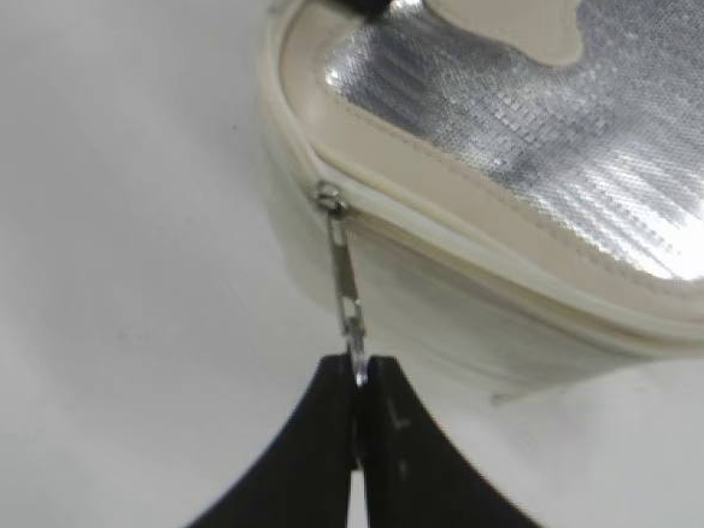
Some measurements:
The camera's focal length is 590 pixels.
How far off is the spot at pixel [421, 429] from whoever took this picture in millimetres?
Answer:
90 mm.
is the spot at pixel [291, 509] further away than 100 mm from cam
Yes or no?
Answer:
No.
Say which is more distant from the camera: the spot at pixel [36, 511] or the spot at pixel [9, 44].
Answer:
The spot at pixel [9, 44].
